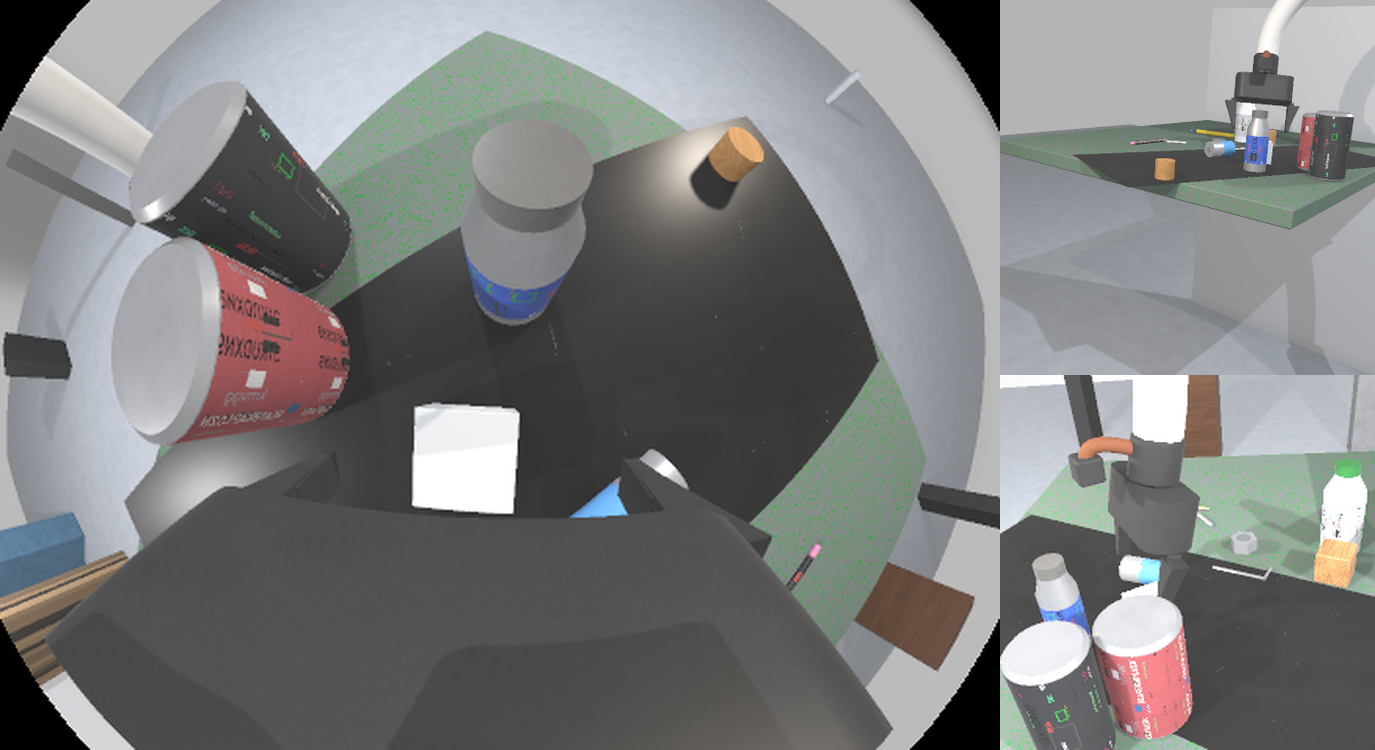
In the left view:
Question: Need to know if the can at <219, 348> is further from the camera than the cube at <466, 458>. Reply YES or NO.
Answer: NO.

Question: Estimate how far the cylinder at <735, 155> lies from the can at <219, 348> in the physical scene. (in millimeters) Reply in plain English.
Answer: Straight line: 299 millimetres.

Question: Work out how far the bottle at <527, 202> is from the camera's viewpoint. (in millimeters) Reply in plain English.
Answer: It's 73 millimetres away.

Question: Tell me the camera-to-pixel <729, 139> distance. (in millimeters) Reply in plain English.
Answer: Somewhere near 163 millimetres.

